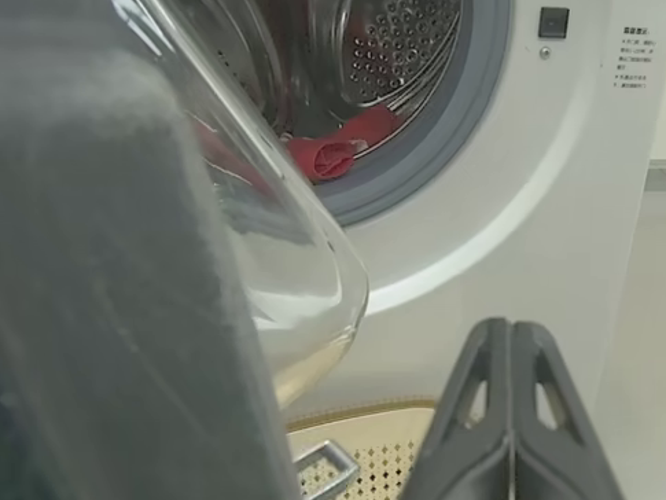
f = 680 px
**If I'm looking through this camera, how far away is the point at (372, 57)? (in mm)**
Its depth is about 746 mm.

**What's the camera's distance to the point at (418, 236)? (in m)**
I'd estimate 0.528 m.

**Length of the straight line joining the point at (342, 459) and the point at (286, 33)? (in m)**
approx 0.463 m

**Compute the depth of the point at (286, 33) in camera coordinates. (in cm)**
Roughly 78.0 cm from the viewpoint.

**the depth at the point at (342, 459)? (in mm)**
Roughly 573 mm from the viewpoint.

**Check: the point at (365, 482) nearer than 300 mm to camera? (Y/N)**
N.

